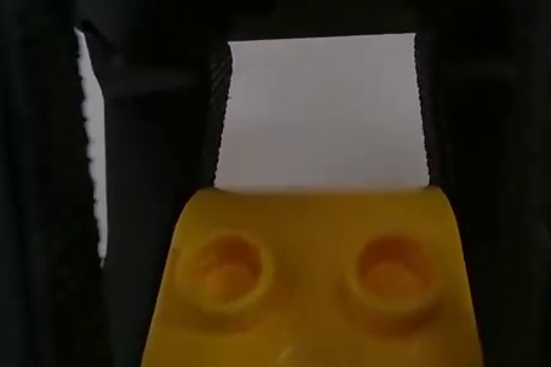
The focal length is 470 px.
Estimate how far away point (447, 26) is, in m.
0.078
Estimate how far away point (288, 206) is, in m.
0.061
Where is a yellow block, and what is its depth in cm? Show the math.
Pixel: (313, 357)
Endpoints: (148, 341), (477, 341)
Span in the image = 477 - 148 = 329 px
Physical span ≈ 3.5 cm
Depth = focal length · physical span / span in the image = 470 · 3.5 / 329 = 5.0 cm
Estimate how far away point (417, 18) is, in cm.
8.8
